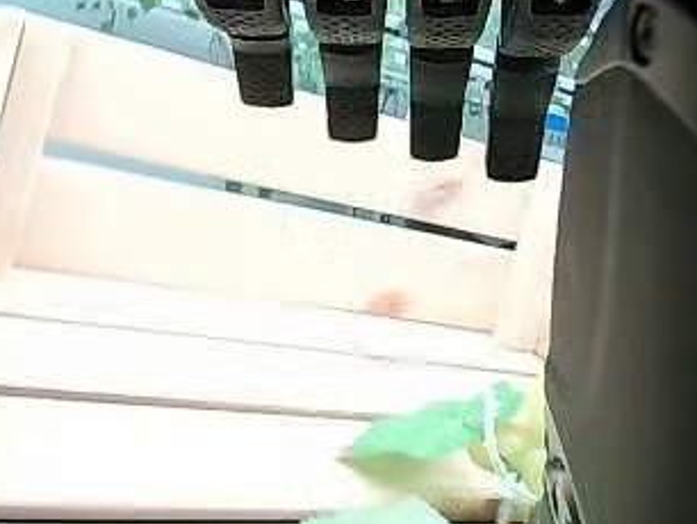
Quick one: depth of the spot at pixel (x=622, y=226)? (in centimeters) Roughly 7.0 cm.
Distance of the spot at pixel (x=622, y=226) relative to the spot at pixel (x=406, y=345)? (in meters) Around 0.350 m.
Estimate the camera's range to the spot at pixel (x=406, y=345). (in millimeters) 416 mm or so.
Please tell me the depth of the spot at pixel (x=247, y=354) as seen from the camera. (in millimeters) Somewhere near 341 mm.
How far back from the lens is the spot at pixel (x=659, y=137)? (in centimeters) Maybe 6.2 cm.
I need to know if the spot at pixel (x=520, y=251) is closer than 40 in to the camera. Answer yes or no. Yes
